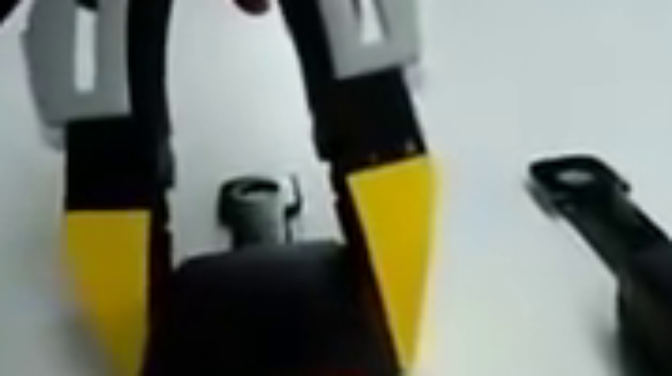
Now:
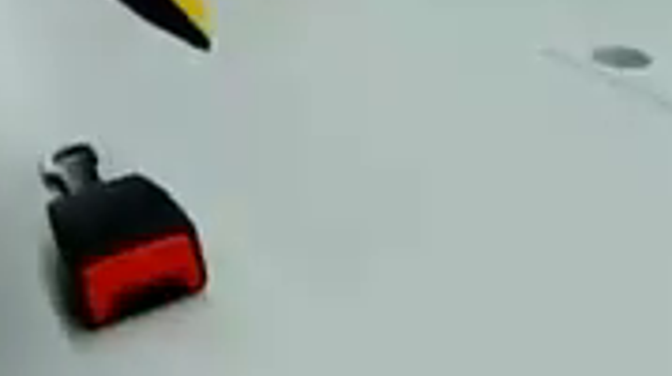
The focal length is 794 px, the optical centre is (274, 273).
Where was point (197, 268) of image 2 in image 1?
out of view
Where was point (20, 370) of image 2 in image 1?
out of view
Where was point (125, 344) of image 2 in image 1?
out of view
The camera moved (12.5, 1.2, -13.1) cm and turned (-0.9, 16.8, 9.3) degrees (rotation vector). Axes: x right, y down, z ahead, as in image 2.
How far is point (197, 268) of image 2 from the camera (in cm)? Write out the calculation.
Same point in image 1: out of view, so can't triangulate
Depth: about 28.9 cm
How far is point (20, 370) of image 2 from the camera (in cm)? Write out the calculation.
Same point in image 1: out of view, so can't triangulate
Depth: about 27.5 cm
